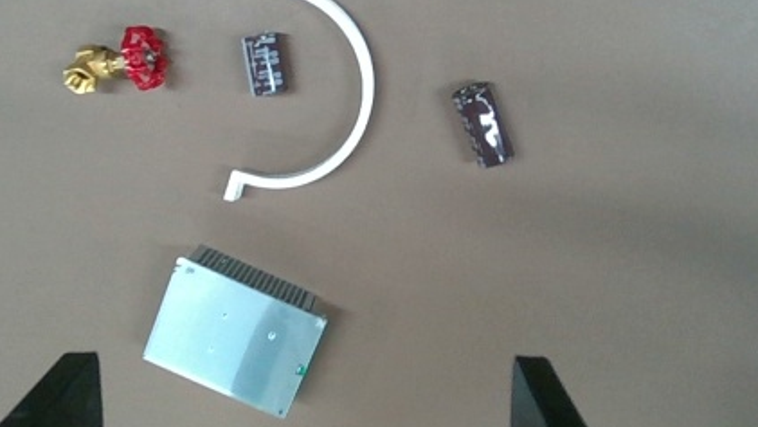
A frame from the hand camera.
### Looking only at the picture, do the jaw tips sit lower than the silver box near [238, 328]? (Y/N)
Y.

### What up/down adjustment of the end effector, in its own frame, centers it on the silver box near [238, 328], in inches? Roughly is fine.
5 inches down.

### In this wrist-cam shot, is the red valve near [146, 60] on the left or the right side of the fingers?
Left.

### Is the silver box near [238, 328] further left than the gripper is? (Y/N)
Y.

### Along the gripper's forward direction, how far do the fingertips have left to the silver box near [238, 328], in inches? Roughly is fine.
About 16 inches.

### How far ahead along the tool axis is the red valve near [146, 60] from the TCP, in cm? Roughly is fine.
About 38 centimeters.

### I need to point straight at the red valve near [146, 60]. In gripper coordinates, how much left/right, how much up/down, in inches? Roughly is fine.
6 inches left, 3 inches up.

